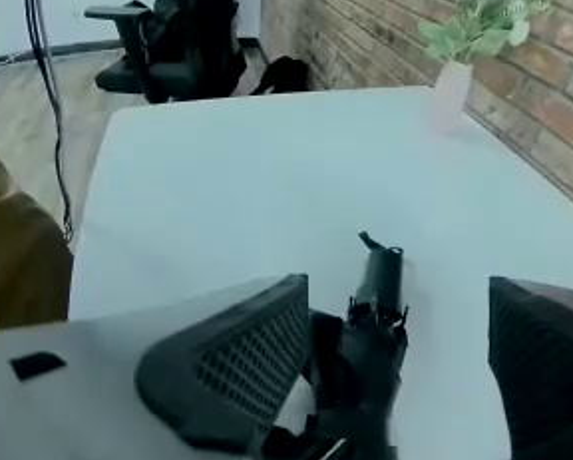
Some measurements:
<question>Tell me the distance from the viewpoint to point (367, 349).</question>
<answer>Roughly 0.195 m.</answer>
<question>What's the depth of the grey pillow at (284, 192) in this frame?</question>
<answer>Not in this picture.</answer>
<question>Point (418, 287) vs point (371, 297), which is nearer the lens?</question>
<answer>Point (371, 297).</answer>
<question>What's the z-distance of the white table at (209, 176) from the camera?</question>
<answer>Roughly 0.365 m.</answer>
